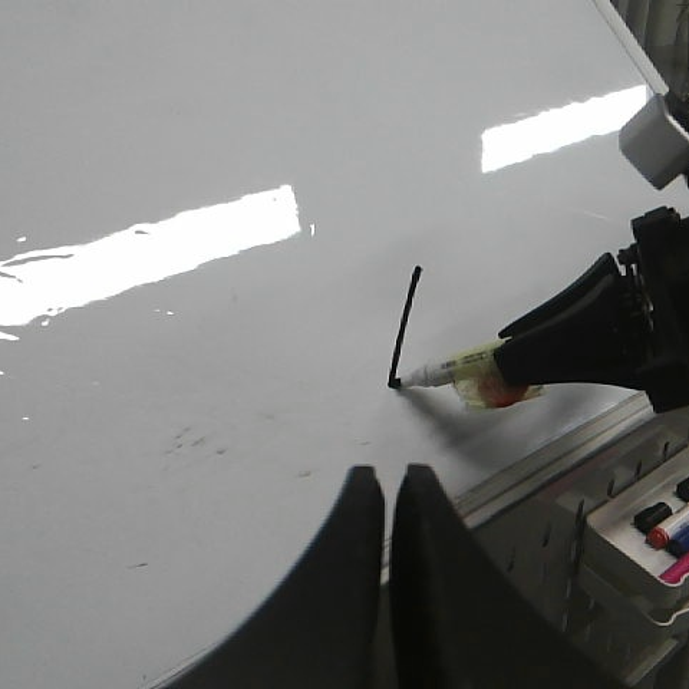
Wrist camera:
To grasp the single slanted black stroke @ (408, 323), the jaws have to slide right.
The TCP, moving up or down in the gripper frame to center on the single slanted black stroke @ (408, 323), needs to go 8 cm down.
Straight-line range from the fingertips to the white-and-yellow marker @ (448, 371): 26 cm.
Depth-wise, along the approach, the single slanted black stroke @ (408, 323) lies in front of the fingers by 29 cm.
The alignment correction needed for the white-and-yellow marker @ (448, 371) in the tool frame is 4 cm right and 9 cm down.
